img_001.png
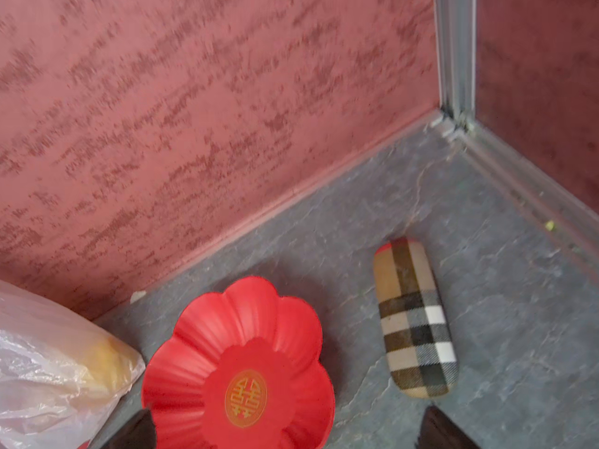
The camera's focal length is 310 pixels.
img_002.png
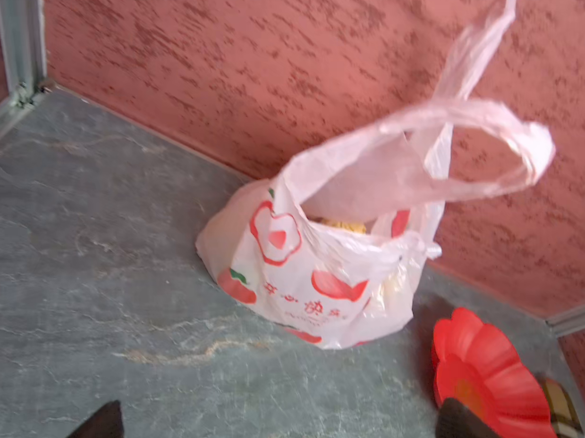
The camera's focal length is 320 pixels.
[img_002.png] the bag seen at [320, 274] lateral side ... right
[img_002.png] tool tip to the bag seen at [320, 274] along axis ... 17.4 cm
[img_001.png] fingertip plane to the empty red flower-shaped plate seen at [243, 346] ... 26.9 cm
